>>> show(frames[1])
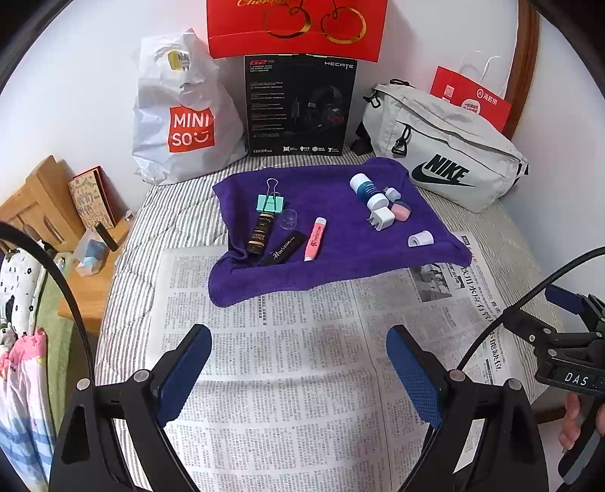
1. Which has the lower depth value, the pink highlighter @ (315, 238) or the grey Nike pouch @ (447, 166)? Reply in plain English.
The pink highlighter sits closer.
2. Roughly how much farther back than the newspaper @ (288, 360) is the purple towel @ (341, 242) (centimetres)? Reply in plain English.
By about 10.7 cm.
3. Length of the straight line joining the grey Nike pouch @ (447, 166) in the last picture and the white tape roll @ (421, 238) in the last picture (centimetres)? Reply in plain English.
About 20.2 cm.
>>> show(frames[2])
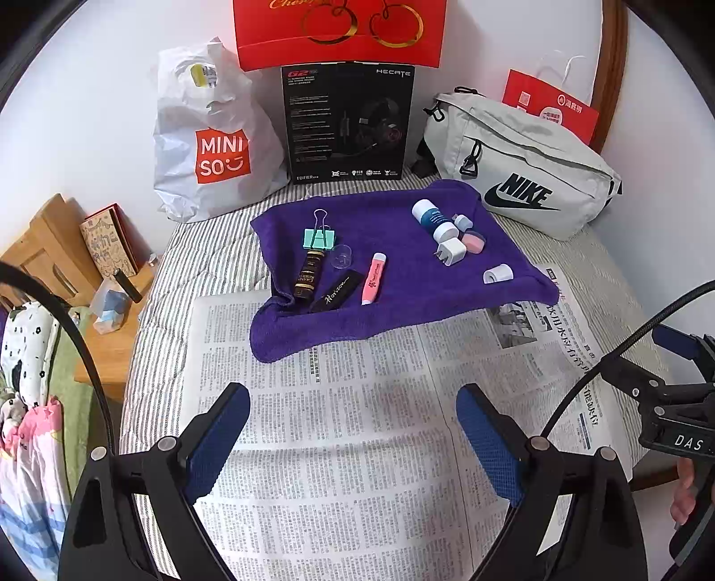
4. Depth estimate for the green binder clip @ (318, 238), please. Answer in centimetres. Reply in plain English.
Approximately 36.1 cm.
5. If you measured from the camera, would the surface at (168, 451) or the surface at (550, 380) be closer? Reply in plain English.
The surface at (168, 451), by the look of it.
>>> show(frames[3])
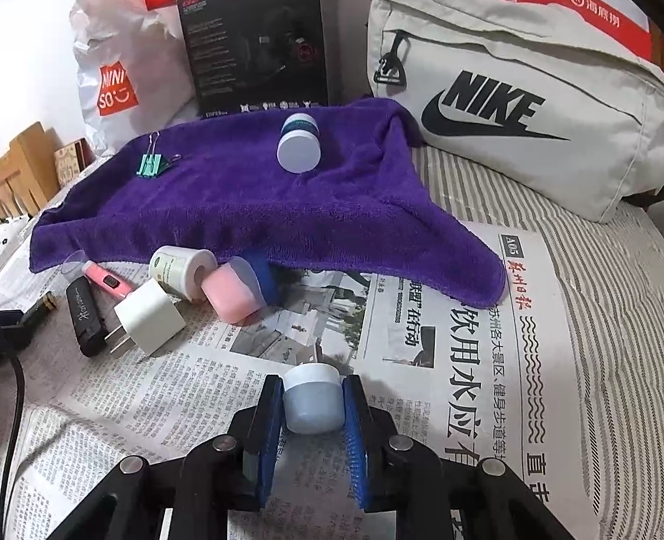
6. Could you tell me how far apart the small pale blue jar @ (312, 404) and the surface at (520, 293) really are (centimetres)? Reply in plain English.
roughly 12.8 cm
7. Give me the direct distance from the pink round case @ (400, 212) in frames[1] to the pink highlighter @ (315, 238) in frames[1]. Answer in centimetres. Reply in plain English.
roughly 16.2 cm
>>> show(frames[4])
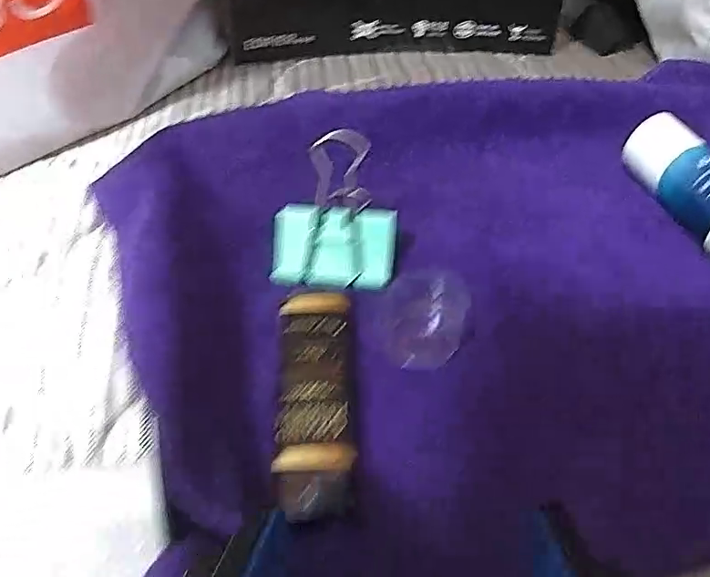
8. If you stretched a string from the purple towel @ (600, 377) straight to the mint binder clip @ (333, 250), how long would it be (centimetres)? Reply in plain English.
roughly 10.5 cm
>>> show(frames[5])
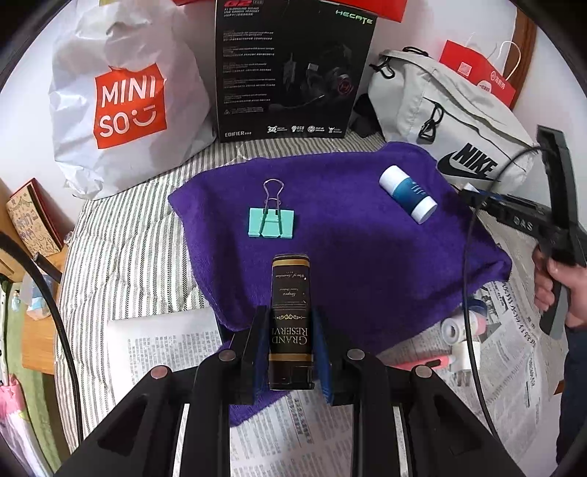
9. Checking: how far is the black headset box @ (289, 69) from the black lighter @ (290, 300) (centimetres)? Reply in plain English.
28.9 cm
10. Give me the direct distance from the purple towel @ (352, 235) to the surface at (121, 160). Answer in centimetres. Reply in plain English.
Looks like 27.8 cm.
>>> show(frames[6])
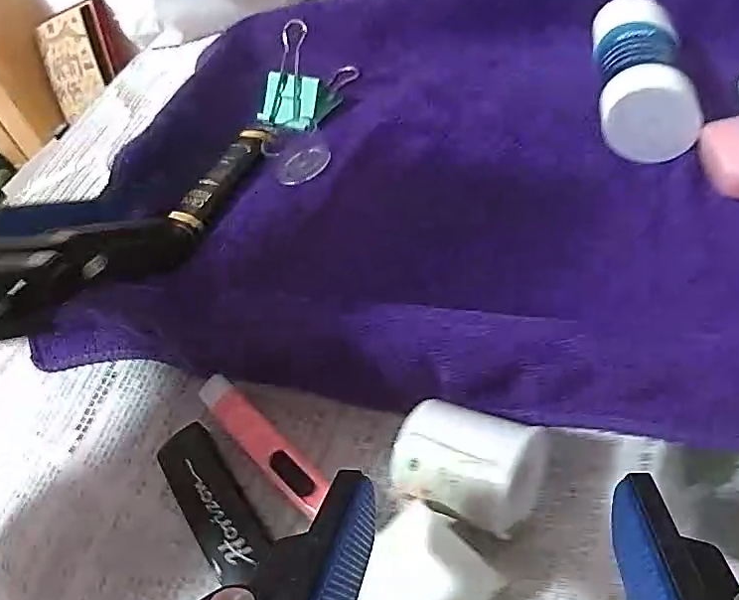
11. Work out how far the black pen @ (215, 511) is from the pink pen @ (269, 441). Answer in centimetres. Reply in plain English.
The distance is about 2.8 cm.
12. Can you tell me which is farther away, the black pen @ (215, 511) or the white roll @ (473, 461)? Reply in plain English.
It would be the black pen.
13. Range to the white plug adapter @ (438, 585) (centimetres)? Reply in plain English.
Somewhere near 12.7 cm.
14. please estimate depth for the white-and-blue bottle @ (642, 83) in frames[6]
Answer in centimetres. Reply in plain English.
About 18.3 cm.
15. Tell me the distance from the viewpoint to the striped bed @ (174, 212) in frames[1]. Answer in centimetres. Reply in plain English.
I'd estimate 37.7 cm.
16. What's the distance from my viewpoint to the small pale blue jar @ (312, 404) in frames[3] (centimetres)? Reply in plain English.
That's 10.0 cm.
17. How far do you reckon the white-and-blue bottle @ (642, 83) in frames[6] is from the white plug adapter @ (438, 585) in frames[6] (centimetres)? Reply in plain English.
About 16.8 cm, straight-line.
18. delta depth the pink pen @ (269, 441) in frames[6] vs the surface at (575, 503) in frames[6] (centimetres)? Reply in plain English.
Looks like 2.9 cm.
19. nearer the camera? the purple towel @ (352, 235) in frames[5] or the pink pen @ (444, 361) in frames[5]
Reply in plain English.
Looks like the pink pen.
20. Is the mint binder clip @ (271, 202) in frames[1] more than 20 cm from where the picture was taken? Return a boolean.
True
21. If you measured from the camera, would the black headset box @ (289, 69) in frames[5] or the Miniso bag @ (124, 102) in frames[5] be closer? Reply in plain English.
The Miniso bag is nearer.
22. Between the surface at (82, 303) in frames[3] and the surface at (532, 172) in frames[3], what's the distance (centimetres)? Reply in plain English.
About 37.7 cm.
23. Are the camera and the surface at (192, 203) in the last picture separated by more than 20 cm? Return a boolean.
True
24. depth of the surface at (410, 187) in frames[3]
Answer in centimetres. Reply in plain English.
17.0 cm or so.
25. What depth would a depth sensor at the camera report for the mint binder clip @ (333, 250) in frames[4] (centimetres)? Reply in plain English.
Its depth is about 20.3 cm.
